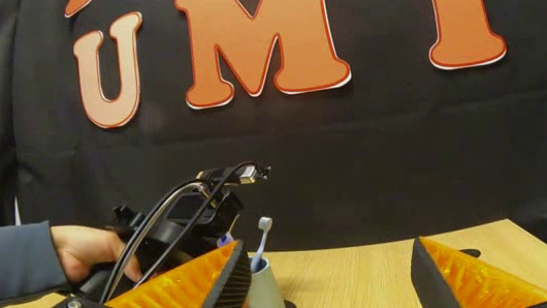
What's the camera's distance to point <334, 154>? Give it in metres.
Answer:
0.604
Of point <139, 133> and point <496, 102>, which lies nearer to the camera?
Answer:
point <496, 102>
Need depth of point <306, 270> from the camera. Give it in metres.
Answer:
0.553
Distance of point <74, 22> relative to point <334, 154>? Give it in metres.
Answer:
0.878
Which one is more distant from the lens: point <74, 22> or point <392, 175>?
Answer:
point <74, 22>
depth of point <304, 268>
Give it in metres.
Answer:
0.561
